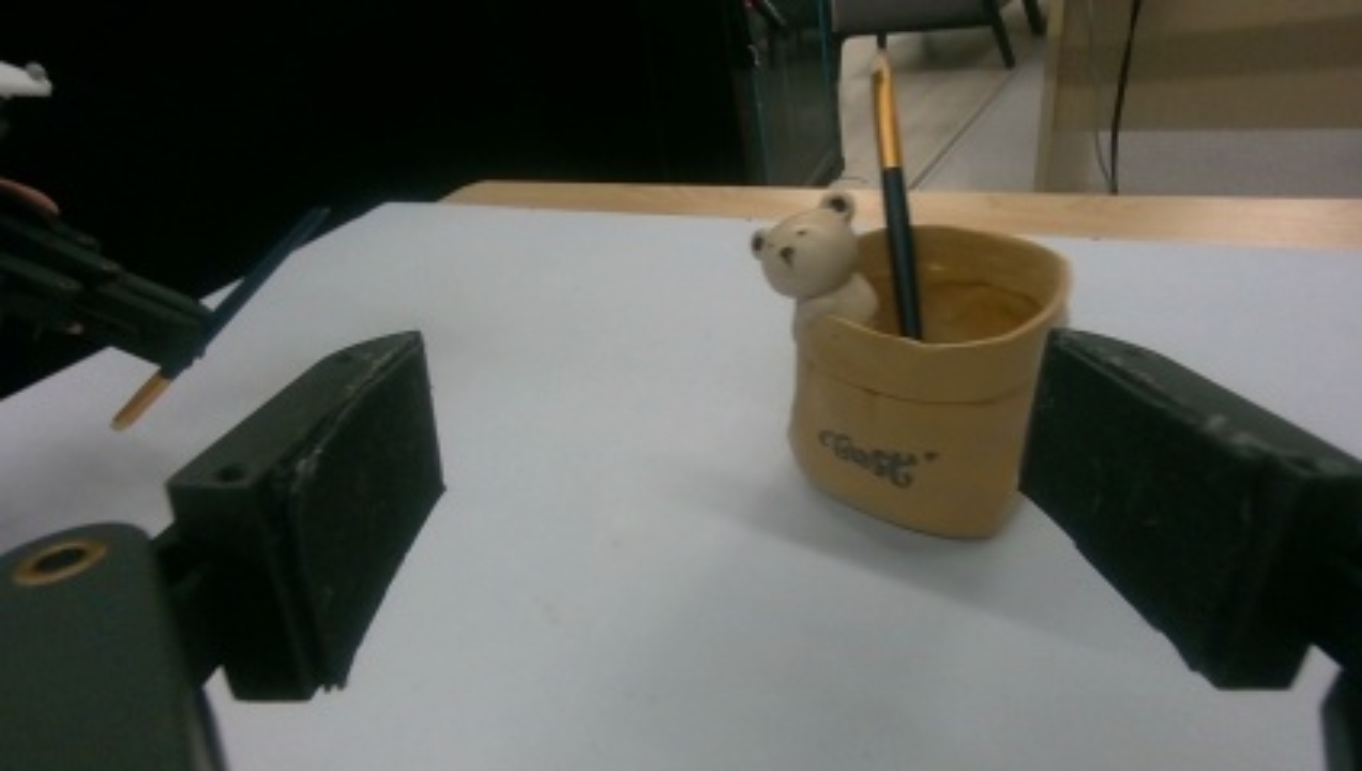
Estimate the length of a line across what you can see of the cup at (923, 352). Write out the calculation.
Actual size ≈ 9.7 cm
Endpoints: (881, 519), (955, 229)
Apparent size = √((955 - 881)² + (519 - 229)²) = 299 px
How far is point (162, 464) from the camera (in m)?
0.366
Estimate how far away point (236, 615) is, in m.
0.063
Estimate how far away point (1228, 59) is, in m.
1.172
